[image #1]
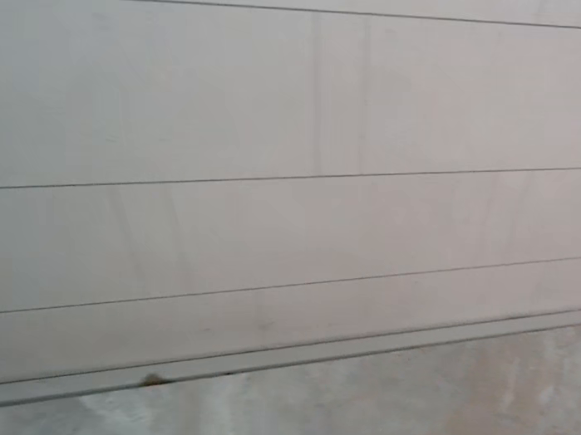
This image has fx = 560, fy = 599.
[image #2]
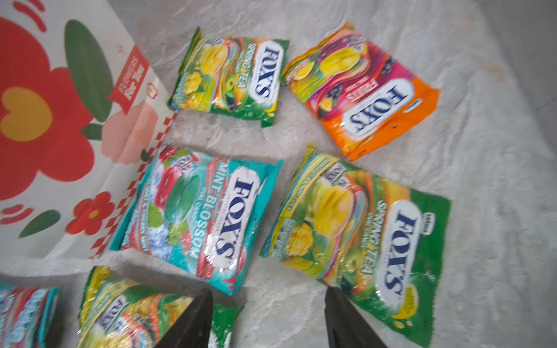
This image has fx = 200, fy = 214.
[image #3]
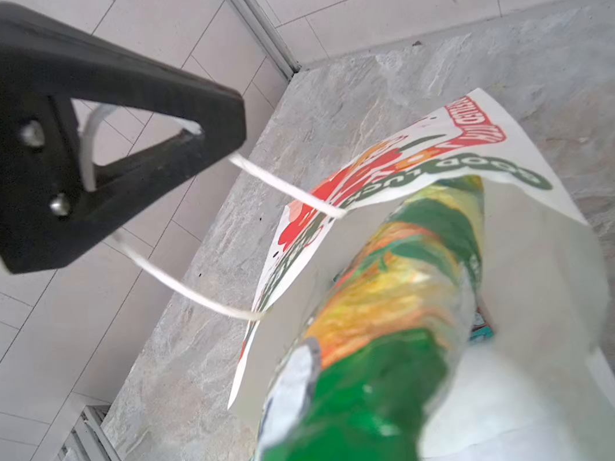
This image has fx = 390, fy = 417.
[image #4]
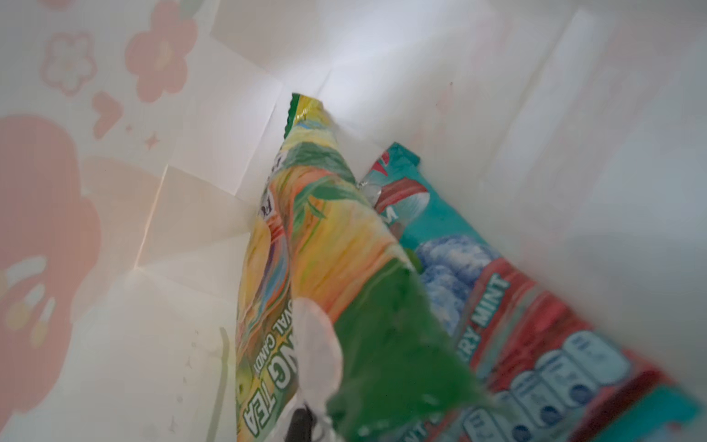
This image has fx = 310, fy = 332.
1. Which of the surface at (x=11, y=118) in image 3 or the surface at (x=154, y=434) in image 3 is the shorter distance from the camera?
The surface at (x=11, y=118) in image 3
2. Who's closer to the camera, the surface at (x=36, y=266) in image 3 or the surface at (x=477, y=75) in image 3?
The surface at (x=36, y=266) in image 3
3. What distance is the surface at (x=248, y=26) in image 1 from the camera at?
44cm
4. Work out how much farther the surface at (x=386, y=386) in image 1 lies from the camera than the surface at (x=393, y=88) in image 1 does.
10cm
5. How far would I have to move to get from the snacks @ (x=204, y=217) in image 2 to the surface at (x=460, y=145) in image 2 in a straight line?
31cm
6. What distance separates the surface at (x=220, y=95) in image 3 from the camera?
12cm
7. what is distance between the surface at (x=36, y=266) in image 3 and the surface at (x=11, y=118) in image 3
4cm
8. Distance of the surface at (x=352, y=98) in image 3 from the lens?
65cm
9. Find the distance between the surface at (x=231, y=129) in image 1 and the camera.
49cm
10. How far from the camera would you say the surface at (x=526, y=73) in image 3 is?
48cm
